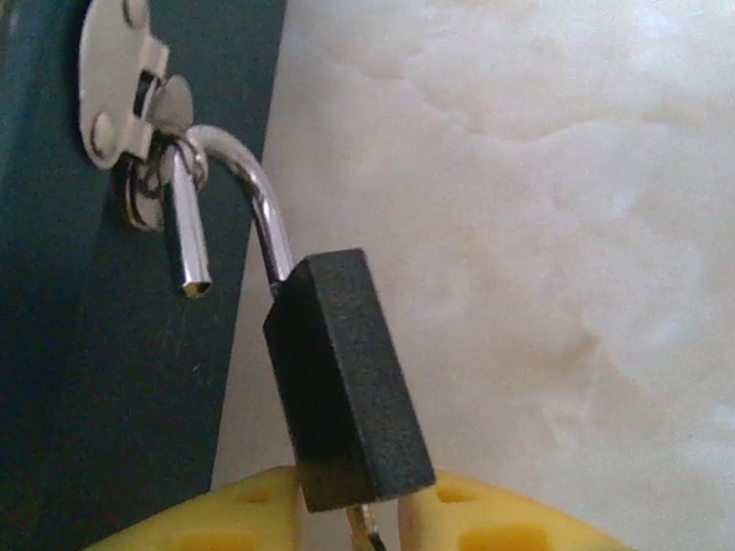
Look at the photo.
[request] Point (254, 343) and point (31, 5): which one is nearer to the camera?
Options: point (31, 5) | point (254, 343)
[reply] point (31, 5)
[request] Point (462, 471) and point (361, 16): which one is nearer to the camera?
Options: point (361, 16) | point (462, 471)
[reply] point (462, 471)
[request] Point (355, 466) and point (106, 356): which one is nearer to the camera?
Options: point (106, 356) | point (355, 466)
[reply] point (355, 466)
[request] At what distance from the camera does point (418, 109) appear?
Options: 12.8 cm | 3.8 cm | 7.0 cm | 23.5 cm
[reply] 12.8 cm
